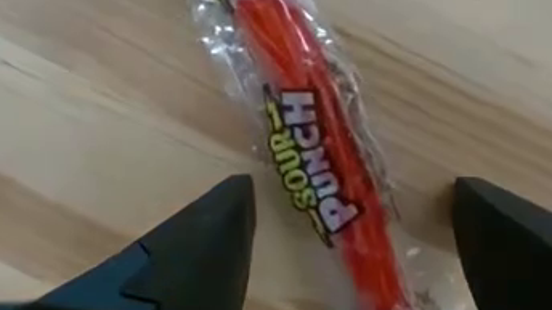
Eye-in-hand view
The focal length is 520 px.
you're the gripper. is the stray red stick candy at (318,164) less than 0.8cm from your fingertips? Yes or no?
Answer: No
